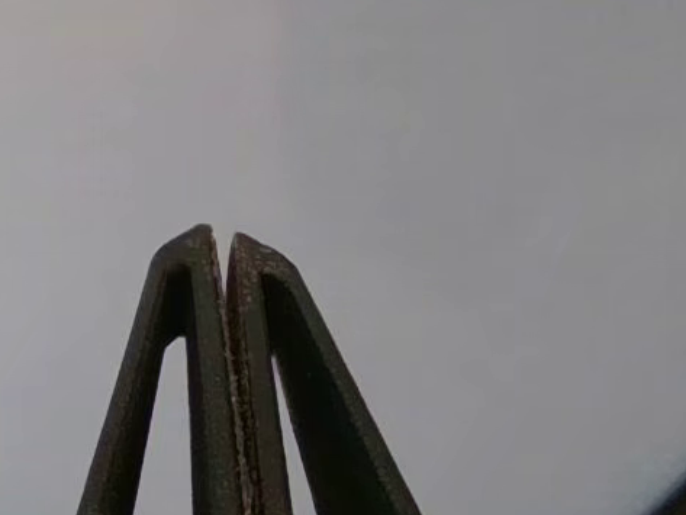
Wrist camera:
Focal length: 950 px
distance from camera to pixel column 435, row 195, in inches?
Somewhere near 19.0 in.
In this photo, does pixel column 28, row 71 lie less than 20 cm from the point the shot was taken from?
No
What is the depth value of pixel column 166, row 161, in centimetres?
About 43.7 cm.
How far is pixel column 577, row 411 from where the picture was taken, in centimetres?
It's roughly 63.2 cm from the lens.
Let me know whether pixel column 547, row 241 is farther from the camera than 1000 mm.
No
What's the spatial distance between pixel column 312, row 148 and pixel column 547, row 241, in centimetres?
About 14.4 cm.
